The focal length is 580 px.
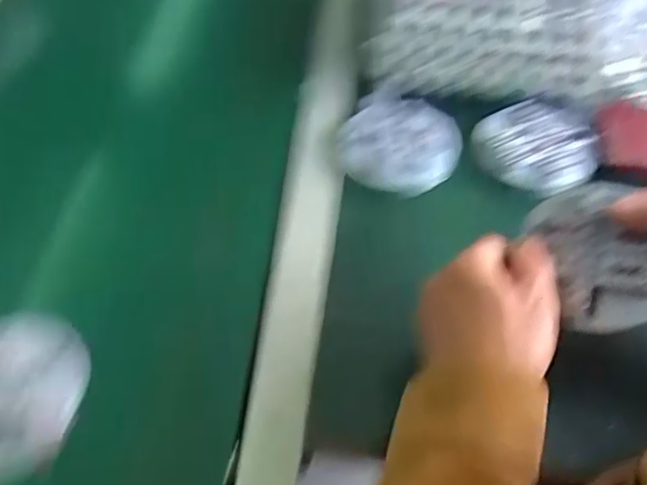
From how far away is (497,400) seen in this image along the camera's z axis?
31.2 cm

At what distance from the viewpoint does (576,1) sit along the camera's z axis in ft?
1.954

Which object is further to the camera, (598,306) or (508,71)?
(508,71)

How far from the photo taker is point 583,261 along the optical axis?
39.5cm

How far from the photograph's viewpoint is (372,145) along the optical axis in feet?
1.801

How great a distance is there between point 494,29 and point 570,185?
0.167 metres

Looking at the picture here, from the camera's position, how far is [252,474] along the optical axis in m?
0.431

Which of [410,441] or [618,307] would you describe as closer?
[410,441]

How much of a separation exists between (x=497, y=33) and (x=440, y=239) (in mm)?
210

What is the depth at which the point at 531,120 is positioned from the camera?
22.49 inches

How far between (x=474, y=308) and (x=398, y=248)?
0.174 m

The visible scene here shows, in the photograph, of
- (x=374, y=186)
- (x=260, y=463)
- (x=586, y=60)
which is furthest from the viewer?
(x=586, y=60)

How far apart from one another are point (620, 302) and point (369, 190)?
22.4 cm

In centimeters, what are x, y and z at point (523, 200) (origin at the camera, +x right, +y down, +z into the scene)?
(18.4, -3.9, 53.7)

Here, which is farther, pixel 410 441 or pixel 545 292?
pixel 545 292

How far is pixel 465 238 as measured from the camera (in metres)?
0.537

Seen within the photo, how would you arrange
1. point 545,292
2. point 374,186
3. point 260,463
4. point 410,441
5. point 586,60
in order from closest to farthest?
point 410,441 < point 545,292 < point 260,463 < point 374,186 < point 586,60

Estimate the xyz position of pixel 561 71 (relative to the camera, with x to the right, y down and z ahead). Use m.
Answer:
(0.240, -0.172, 0.587)

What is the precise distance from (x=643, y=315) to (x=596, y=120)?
26.2 centimetres

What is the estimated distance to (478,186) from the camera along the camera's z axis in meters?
0.539

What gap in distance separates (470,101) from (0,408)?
50.1cm

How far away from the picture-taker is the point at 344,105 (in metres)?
0.591

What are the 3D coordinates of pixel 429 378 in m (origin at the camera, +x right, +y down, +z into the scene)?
(0.062, 0.080, 0.342)
